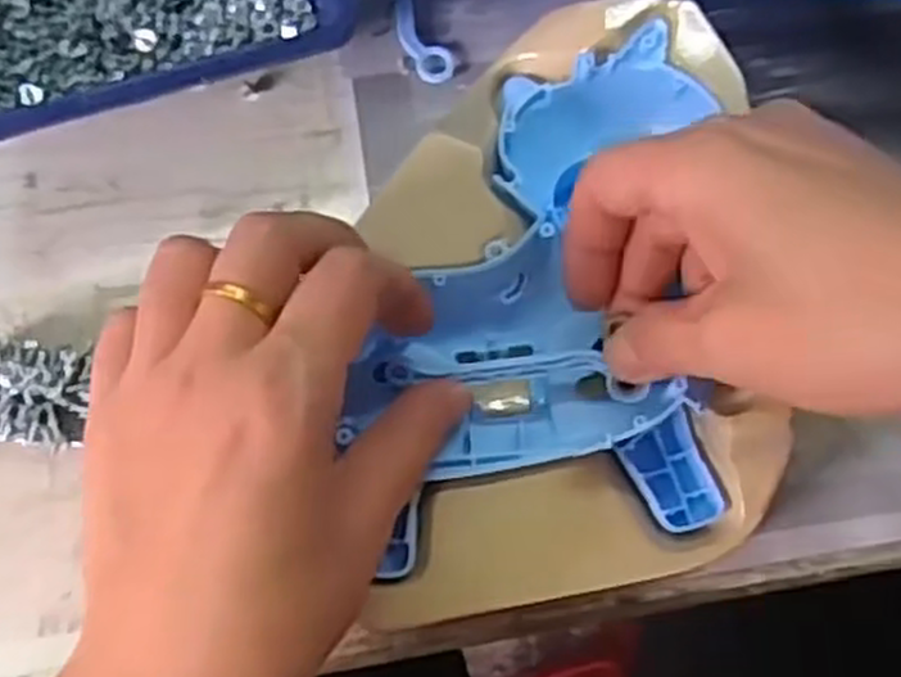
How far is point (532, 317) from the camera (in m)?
0.294
